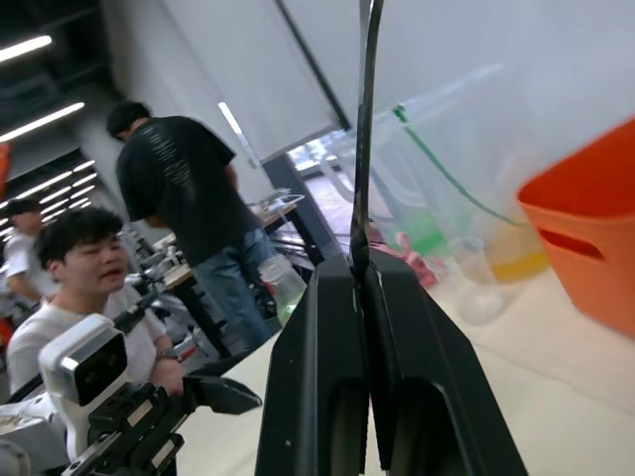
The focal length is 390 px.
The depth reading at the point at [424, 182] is 0.575 metres.
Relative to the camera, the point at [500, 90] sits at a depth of 0.483 metres.
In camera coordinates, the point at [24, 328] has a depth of 0.906 metres.
